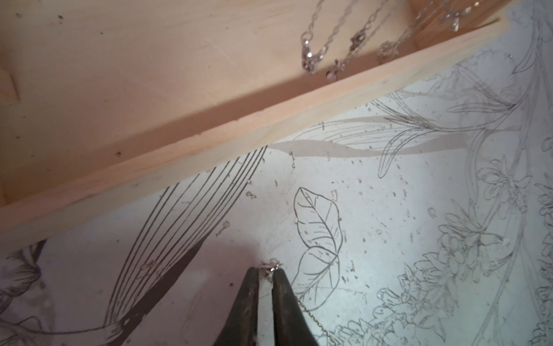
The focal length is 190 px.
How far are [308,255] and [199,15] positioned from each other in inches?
6.09

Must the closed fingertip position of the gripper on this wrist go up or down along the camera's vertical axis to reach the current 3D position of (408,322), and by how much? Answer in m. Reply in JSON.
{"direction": "down", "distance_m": 0.034}

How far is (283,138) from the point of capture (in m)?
0.120

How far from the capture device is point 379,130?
13.5 cm

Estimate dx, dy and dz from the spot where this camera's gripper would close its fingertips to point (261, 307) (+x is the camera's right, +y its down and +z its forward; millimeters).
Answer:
(-3, 18, 7)

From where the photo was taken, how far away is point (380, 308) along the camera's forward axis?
0.371 feet

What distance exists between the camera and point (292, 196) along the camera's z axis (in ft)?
0.380

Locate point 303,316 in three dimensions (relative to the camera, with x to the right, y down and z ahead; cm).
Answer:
(1.2, 4.6, 6.5)

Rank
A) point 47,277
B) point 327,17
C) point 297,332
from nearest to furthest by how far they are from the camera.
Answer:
point 297,332 → point 47,277 → point 327,17

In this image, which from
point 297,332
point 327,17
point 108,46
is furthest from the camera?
point 327,17

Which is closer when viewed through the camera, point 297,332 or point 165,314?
point 297,332

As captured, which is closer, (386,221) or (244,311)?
(244,311)

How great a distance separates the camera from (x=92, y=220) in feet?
0.315

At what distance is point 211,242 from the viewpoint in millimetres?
104

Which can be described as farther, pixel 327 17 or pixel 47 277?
pixel 327 17

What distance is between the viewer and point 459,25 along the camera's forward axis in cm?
12.7

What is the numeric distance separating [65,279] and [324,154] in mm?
146

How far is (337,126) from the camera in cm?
13.0

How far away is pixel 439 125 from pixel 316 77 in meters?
0.100

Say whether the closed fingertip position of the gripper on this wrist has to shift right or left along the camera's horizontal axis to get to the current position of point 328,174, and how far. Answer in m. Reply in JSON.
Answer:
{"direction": "right", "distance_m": 0.038}

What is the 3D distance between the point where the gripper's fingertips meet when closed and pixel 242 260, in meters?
0.017

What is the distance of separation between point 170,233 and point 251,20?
134 millimetres

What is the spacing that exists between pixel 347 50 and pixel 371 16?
1.52 inches

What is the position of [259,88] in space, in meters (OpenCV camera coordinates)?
(-0.005, -0.048, 0.123)

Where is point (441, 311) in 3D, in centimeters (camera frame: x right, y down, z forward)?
(10.8, 8.2, 12.0)

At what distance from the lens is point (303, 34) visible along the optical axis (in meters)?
0.136
